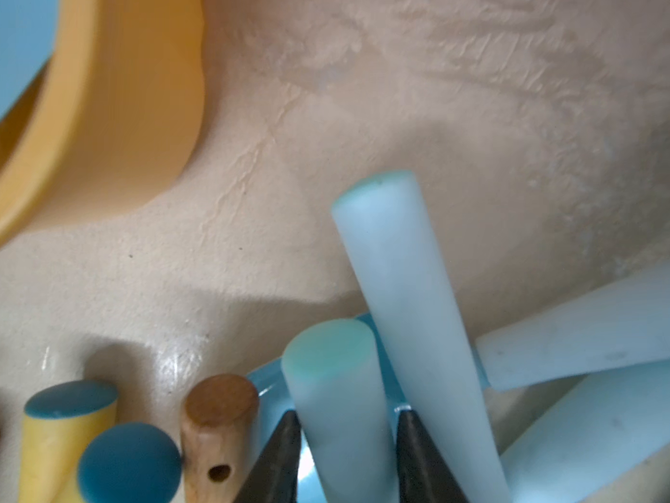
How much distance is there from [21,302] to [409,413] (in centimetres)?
14.9

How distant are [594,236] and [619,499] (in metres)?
0.102

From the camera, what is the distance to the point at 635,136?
109 mm

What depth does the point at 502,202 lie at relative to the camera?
0.115m

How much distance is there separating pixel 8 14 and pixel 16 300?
0.303ft

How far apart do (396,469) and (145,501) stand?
0.210ft

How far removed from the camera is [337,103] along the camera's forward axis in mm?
114

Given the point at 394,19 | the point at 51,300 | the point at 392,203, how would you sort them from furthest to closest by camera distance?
the point at 51,300
the point at 394,19
the point at 392,203

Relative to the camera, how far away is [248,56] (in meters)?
0.114

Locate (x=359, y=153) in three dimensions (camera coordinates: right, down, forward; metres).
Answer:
(0.009, -0.032, 0.116)

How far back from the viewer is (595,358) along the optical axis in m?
0.091

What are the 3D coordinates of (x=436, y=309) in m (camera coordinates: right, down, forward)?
(0.026, 0.014, 0.082)

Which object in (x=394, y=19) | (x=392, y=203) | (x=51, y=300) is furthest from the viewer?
(x=51, y=300)

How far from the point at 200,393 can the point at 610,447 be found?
0.128 metres

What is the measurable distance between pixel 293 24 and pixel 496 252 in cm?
10.4

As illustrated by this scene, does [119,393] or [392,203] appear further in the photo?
[119,393]

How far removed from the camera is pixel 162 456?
0.305 ft

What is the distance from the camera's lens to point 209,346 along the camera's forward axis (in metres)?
0.128

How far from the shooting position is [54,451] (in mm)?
110

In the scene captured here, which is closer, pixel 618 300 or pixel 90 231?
pixel 618 300

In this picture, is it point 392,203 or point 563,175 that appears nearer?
point 392,203

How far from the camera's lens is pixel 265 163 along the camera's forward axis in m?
0.118

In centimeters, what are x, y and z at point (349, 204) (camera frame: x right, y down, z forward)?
(0.4, -1.1, 8.0)
